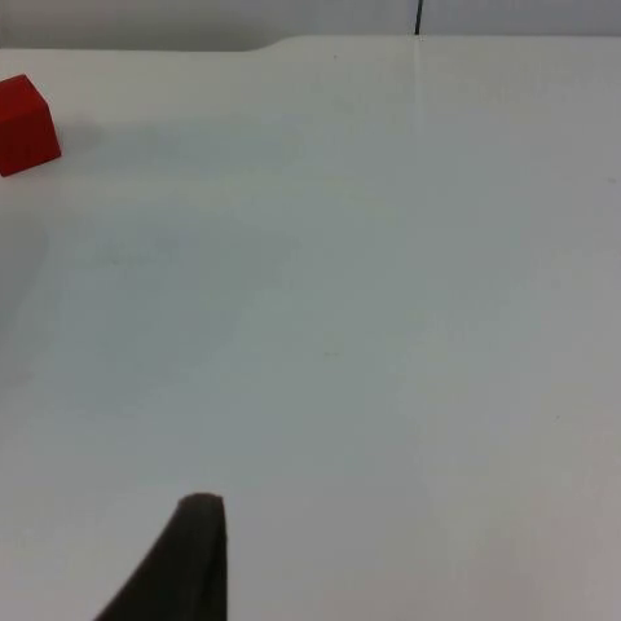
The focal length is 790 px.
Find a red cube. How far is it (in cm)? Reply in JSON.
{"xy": [9, 113], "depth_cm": 57.9}
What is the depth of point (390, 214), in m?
0.571
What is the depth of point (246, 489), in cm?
42.9
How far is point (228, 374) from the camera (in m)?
0.480
